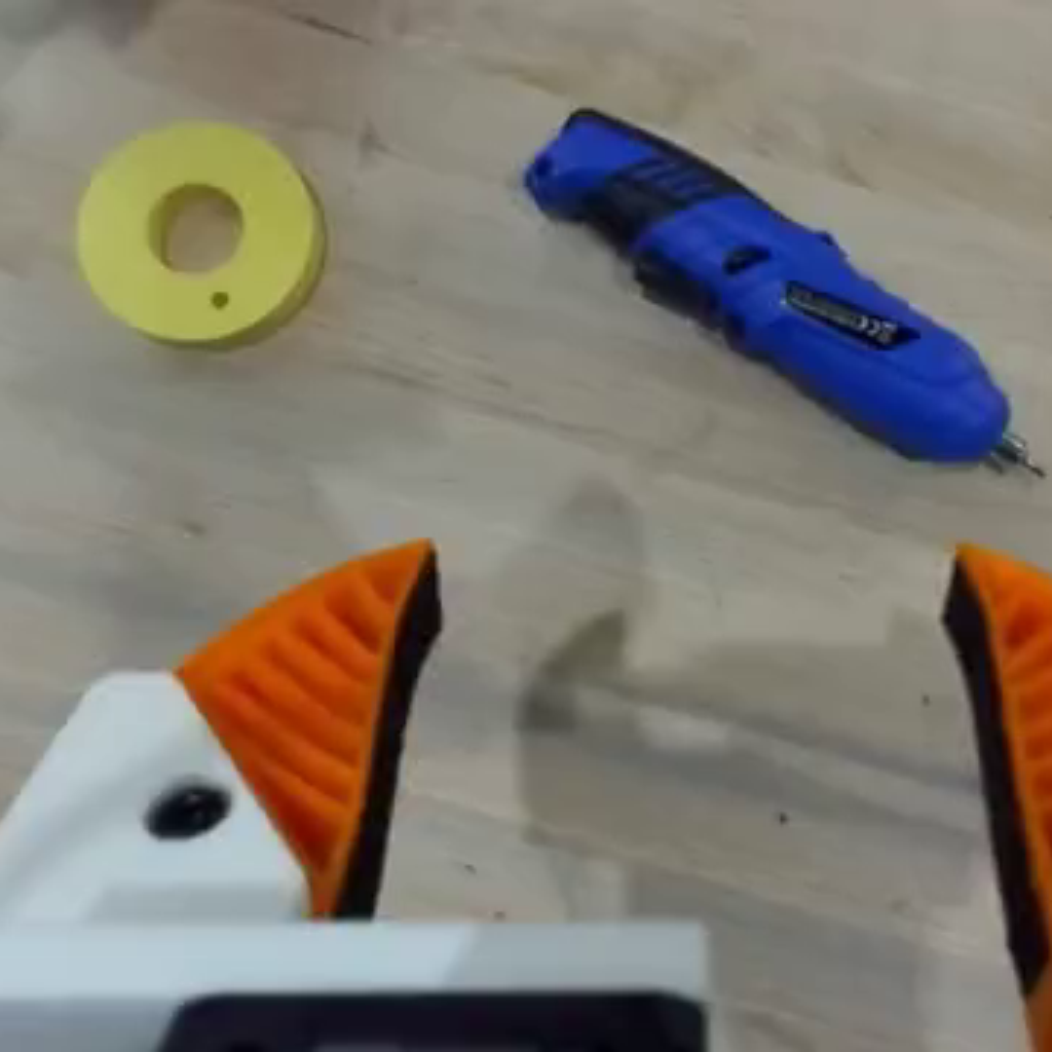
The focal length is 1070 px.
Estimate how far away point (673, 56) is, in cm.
44.8
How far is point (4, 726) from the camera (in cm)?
40.1
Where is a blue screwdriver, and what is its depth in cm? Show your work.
Pixel: (770, 287)
Edges: (751, 357), (829, 237)
Apparent size = √((829 - 751)² + (357 - 237)²) = 143 px
Actual size ≈ 5.4 cm
Depth = focal length × actual size / apparent size = 1070 × 5.4 / 143 = 40.4 cm
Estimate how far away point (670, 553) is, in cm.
42.2
